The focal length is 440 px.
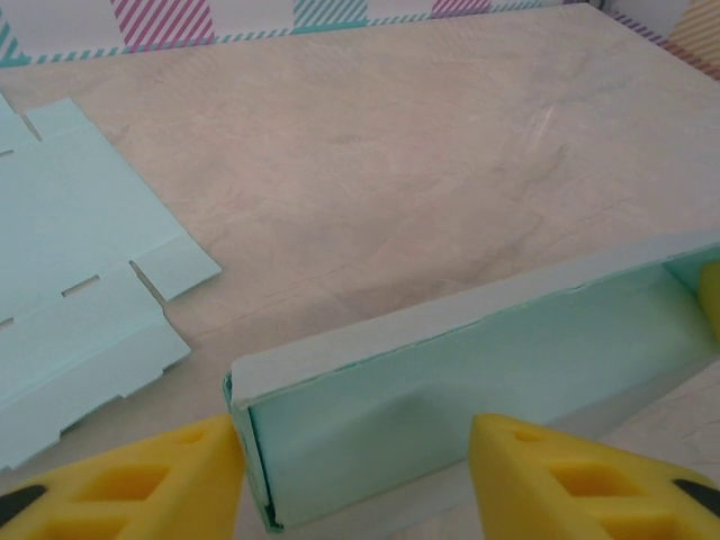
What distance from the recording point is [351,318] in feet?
0.809

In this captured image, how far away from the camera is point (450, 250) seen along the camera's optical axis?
283 mm

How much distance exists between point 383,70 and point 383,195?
0.177 metres

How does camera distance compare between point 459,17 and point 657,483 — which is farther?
point 459,17

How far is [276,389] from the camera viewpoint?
0.074 meters

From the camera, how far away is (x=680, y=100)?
42.5cm

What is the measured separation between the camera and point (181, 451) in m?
0.074

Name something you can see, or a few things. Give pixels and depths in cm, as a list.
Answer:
- flat box blank [68, 270]: 25.2 cm
- partly folded box [473, 360]: 11.1 cm

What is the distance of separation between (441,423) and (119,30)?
1.591 feet

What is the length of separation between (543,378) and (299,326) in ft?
0.488

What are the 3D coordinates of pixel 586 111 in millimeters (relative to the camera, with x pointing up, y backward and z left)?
(146, -400, -213)

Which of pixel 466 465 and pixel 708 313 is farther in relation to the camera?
pixel 708 313

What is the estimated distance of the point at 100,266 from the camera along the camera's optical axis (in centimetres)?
25.6

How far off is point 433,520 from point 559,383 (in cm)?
10.7

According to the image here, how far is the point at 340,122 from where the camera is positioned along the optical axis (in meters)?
0.363

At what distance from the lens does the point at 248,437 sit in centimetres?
8.7

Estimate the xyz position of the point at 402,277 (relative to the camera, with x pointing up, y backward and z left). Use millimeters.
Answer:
(-4, -267, -29)

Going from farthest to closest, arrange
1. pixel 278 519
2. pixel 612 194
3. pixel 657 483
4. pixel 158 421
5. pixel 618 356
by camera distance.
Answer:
pixel 612 194 > pixel 158 421 > pixel 618 356 > pixel 278 519 > pixel 657 483
